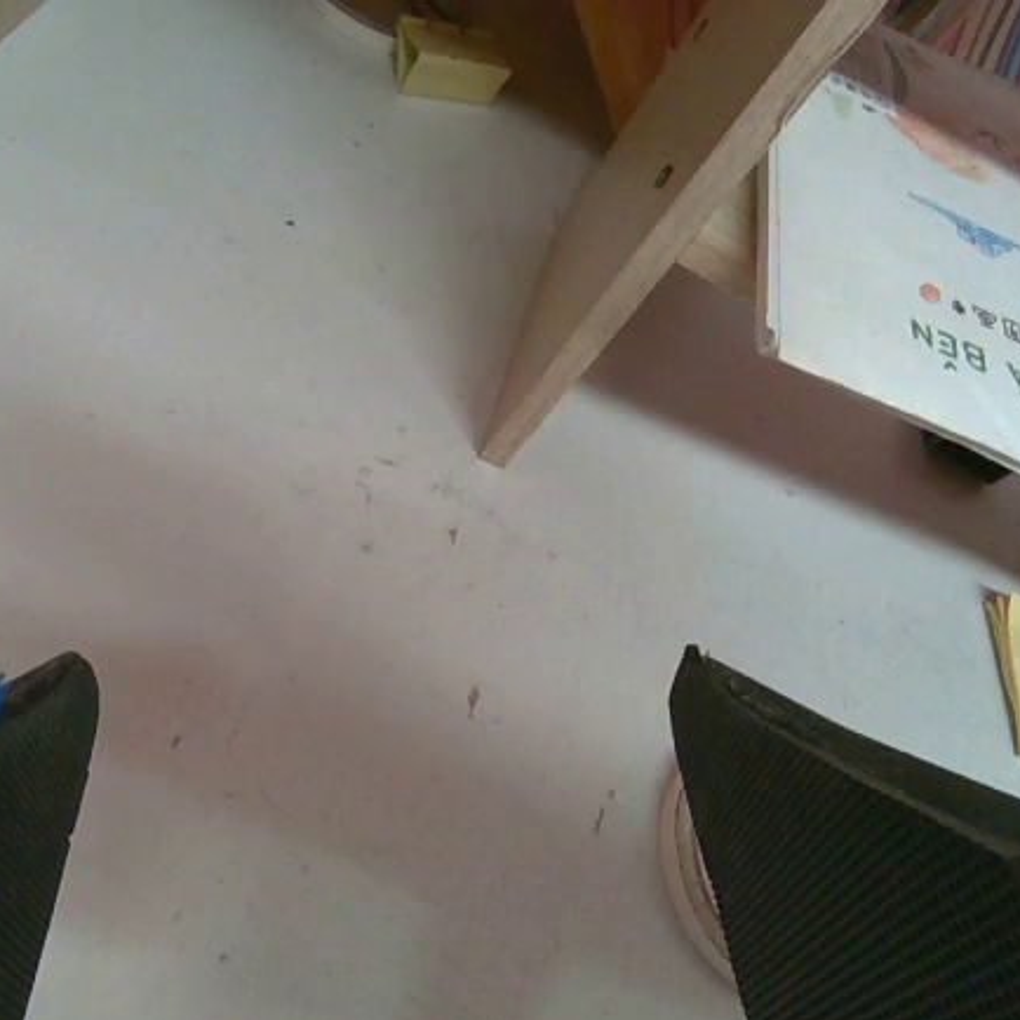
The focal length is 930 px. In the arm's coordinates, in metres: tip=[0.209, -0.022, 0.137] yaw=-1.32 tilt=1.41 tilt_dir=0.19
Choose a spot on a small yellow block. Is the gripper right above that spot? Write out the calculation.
Small yellow block: at (452, 64)
Where the gripper would land: (221, 847)
Offset right in the picture ≈ 0.072 m
Offset up in the picture ≈ 0.362 m
Picture right, in the arm's axes = (cos(yaw), sin(yaw)) = (cos(-1.32), sin(-1.32)) = (0.248, -0.969)
Picture up, in the arm's axes = (-sin(yaw), cos(yaw)) = (0.969, 0.248)
Move = offset right * picture right + offset up * picture up = 0.072 * (0.248, -0.969) + 0.362 * (0.969, 0.248) = (0.369, 0.020) m
Goal = tip + move = (0.209, -0.022) + (0.369, 0.020) = (0.578, -0.002) m
Length of the move = sqrt(0.369^2 + 0.020^2) = 0.370 m
Lined up (within 0.02 m)? 0.370 >= 0.02, so no
